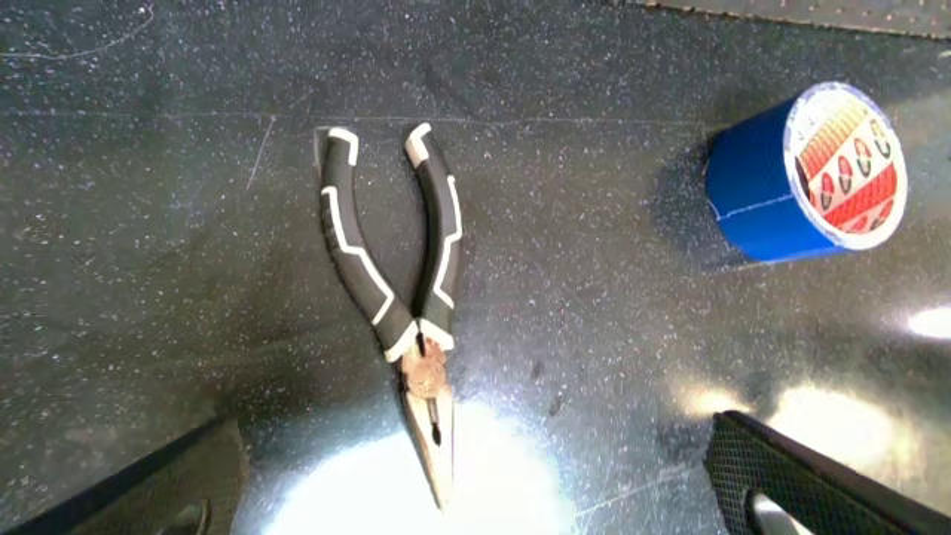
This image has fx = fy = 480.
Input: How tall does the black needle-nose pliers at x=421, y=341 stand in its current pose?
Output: 0.6 in.
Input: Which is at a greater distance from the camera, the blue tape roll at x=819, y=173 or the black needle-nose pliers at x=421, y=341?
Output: The blue tape roll.
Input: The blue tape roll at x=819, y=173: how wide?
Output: 4.0 in.
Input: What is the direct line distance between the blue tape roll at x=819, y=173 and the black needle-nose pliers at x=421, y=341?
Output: 10.3 in.
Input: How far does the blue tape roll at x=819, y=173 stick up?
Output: 2.0 in.
